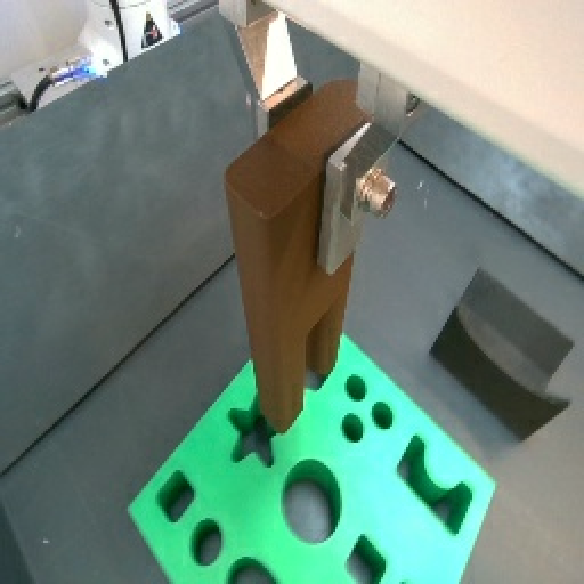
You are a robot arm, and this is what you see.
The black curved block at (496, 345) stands six centimetres high.
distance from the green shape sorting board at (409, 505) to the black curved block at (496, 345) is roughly twenty-one centimetres
